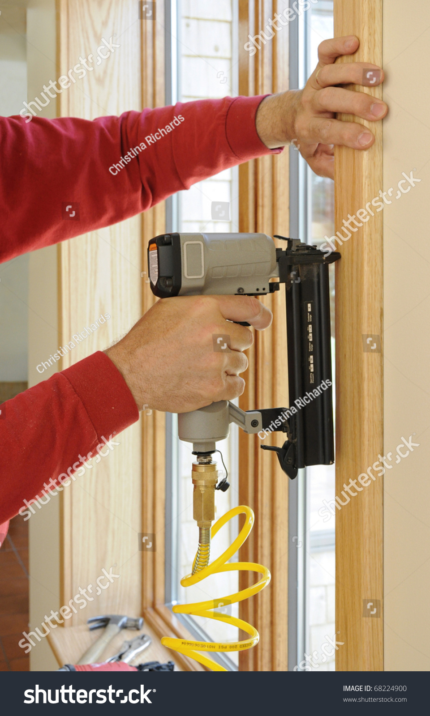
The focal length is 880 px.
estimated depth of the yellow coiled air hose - 1015 millimeters
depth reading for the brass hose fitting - 991 millimeters
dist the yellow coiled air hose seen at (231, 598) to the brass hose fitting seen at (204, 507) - 116 millimeters
